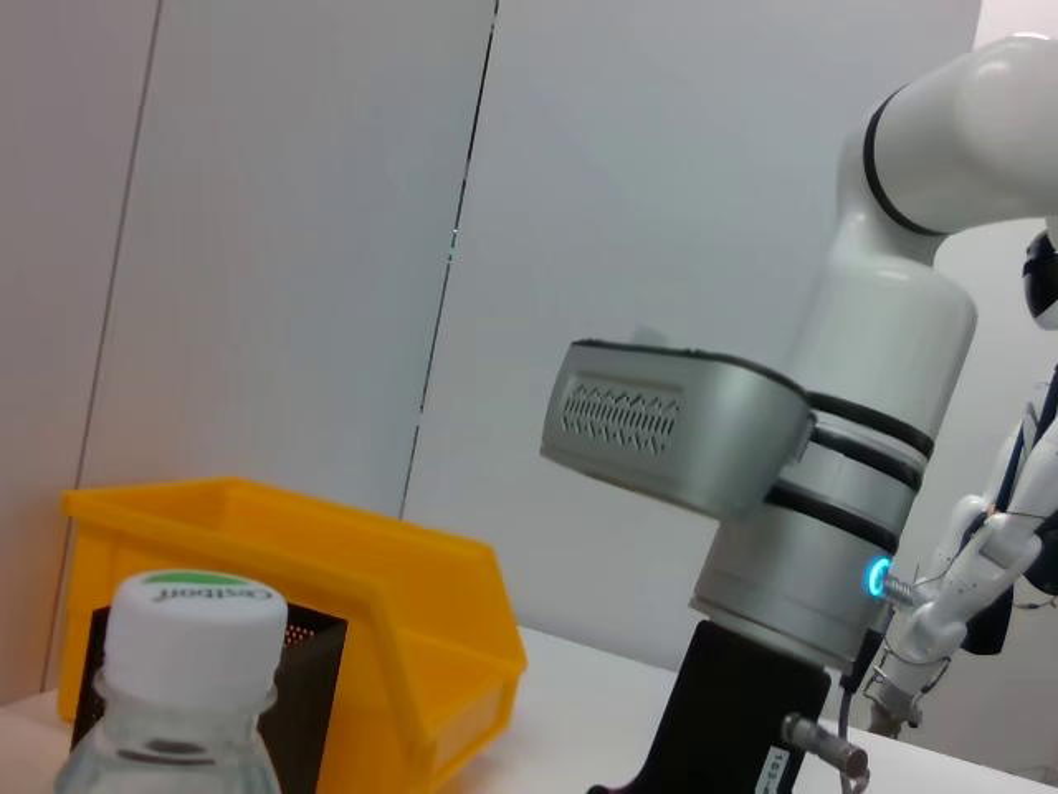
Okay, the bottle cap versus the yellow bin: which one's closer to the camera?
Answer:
The bottle cap, it seems.
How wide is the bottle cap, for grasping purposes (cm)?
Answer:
roughly 3.1 cm
